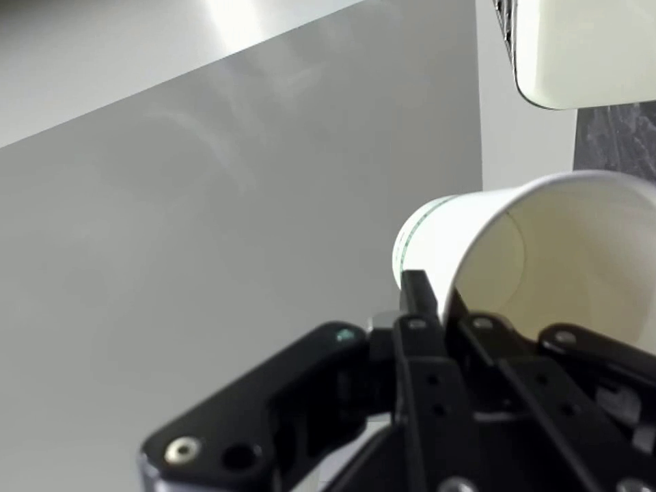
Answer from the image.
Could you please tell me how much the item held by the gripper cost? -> Sorry, the photo can't show its price.
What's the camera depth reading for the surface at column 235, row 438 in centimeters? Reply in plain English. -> Estimated at 8.8 centimetres.
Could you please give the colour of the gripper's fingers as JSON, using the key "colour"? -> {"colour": "black"}
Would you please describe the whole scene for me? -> A black robotic gripper is holding the rim of a white cup, with the cup's open end facing the camera. Behind it is a smooth grey surface, with a paler strip and a dark patch towards the right. Part of a pale object with rounded corners is visible at the top right.
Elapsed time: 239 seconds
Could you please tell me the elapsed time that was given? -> 239 seconds
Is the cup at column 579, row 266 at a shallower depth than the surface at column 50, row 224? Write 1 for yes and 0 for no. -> 1
